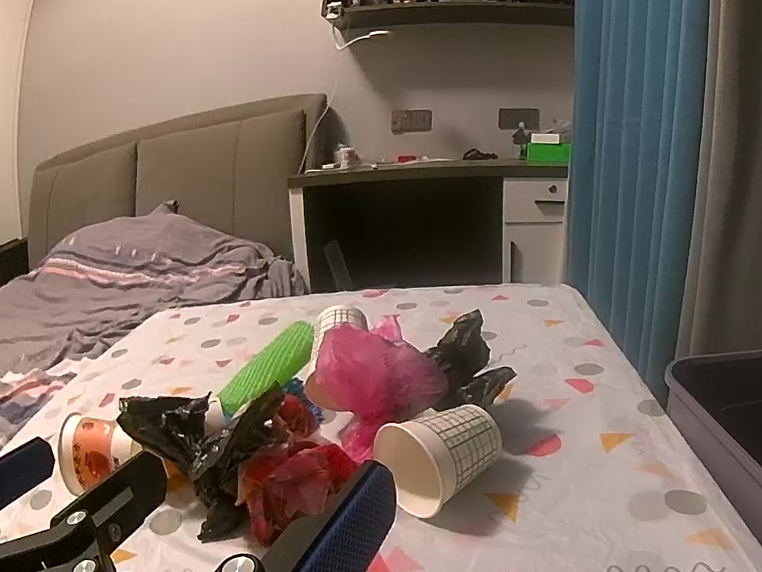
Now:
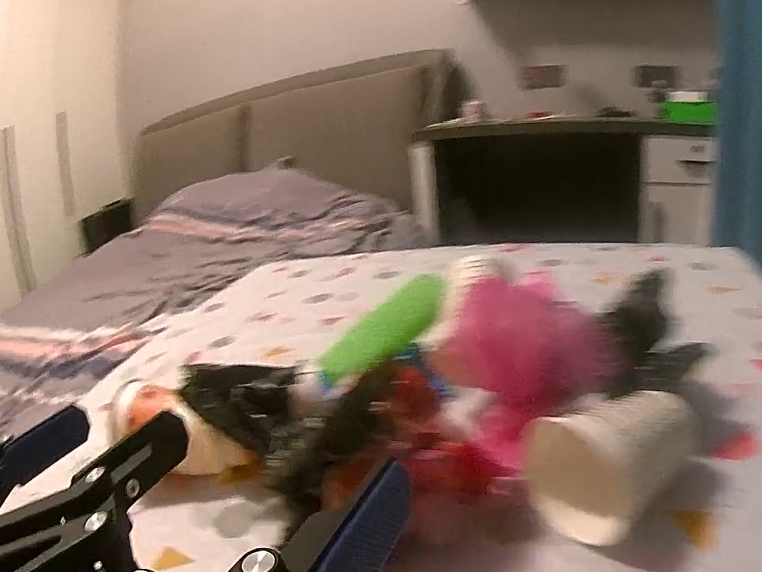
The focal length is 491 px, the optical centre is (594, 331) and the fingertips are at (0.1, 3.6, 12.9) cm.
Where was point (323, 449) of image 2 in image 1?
[231, 450]
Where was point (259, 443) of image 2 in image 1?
[182, 456]
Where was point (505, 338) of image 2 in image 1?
[359, 370]
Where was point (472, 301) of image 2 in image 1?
[333, 343]
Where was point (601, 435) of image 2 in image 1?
[428, 440]
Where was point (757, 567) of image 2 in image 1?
[554, 531]
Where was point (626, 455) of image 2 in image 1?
[445, 454]
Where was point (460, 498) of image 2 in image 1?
[328, 486]
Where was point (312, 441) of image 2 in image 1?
[222, 446]
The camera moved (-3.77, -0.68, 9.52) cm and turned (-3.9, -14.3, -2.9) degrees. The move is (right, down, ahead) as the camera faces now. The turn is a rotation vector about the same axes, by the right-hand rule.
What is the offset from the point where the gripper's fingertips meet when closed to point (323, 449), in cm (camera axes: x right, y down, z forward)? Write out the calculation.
In image 1: (231, 450)
Lens distortion: too large to triangulate
Depth ≈ 18.9 cm
Right of the camera ≈ -12.0 cm
Down from the camera ≈ 5.2 cm
Offset = (right, down, depth) − fingertips = (-12.0, 5.2, 18.9) − (0.1, 3.6, 12.9) = (-12.1, 1.6, 6.0) cm
If I closed now, would that point be between the fingertips? no
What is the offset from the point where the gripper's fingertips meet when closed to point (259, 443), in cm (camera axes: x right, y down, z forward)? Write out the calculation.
In image 1: (182, 456)
Lens distortion: too large to triangulate
Depth ≈ 24.1 cm
Right of the camera ≈ -20.3 cm
Down from the camera ≈ 6.8 cm
Offset = (right, down, depth) − fingertips = (-20.3, 6.8, 24.1) − (0.1, 3.6, 12.9) = (-20.4, 3.2, 11.2) cm
If I closed now, would that point be between the fingertips? no
